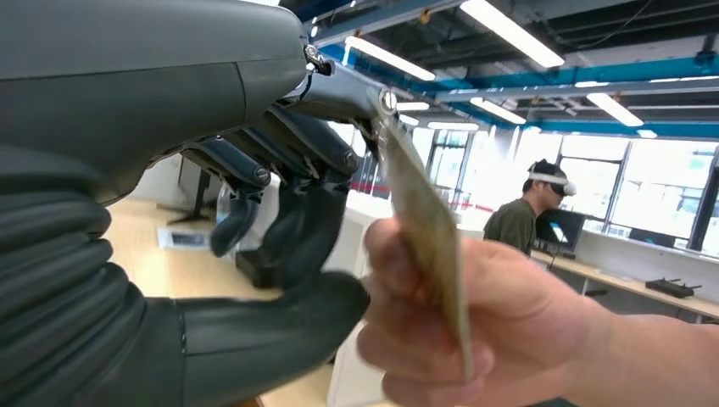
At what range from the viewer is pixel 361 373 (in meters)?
0.437

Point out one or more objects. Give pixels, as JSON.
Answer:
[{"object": "card", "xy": [424, 236]}]
